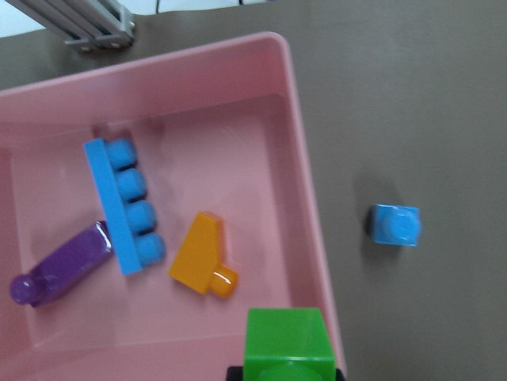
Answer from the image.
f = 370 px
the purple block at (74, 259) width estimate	4 cm
